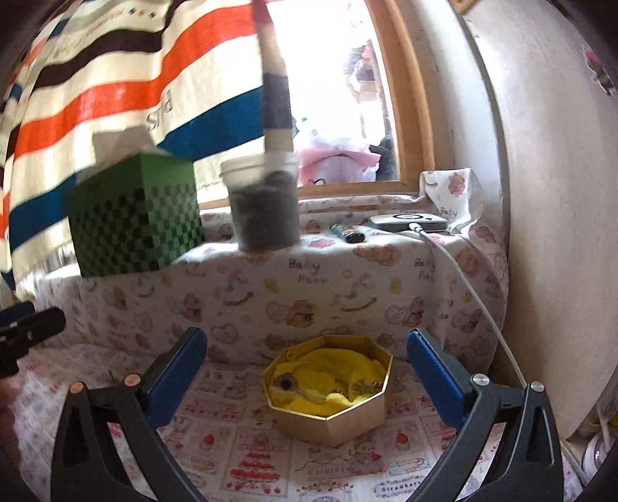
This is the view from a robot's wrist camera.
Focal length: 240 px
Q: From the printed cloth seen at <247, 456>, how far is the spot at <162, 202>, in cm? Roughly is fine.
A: 27 centimetres
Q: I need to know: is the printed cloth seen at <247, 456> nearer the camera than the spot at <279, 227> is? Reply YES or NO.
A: YES
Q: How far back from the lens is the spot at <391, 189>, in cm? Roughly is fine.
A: 36 centimetres
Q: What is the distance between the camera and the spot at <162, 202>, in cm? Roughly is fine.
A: 23 centimetres
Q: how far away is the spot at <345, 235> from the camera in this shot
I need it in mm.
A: 252 millimetres
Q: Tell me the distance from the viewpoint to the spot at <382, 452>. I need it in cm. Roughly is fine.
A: 14 centimetres
